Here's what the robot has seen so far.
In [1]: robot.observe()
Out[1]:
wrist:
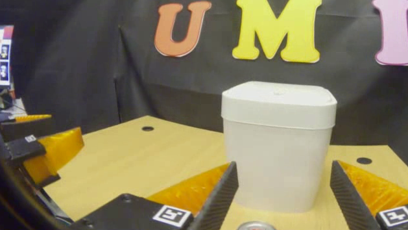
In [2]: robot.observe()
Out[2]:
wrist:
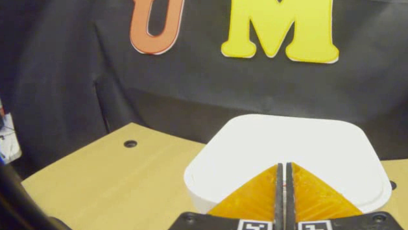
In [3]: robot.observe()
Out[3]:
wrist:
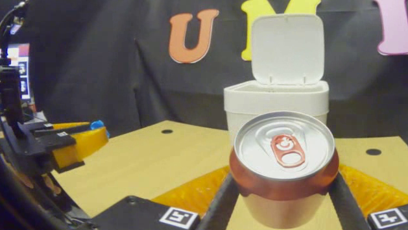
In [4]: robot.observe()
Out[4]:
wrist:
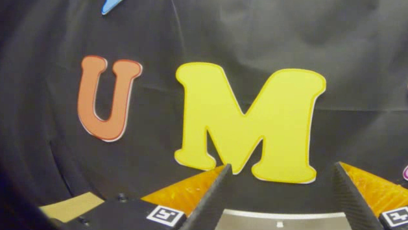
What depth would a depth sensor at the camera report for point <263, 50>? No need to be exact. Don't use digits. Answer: four hundred seventeen millimetres
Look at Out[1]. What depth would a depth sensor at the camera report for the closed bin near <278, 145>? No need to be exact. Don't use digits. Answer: three hundred twenty-one millimetres
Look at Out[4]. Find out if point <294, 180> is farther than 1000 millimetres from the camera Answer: no
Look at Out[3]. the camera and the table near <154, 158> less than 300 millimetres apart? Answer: no
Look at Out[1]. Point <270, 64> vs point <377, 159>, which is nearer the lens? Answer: point <377, 159>
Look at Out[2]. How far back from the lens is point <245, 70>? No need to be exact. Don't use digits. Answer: five hundred eighty-two millimetres
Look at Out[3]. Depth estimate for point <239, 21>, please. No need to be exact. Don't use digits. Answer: eight hundred eleven millimetres
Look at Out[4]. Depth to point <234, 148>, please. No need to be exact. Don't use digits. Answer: four hundred sixty millimetres
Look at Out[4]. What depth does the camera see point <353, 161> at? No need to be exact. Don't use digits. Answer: three hundred fifty-one millimetres
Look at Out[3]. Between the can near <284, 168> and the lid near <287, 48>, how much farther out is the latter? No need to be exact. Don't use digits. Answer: three hundred fifty-three millimetres
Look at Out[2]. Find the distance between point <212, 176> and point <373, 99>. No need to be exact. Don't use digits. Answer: four hundred seventy-six millimetres
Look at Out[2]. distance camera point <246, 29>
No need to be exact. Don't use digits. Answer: five hundred thirty-two millimetres
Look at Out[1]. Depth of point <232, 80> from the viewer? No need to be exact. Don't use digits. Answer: eight hundred eighteen millimetres
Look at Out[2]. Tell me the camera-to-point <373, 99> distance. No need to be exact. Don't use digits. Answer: four hundred six millimetres
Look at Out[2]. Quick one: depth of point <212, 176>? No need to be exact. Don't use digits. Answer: two hundred nine millimetres
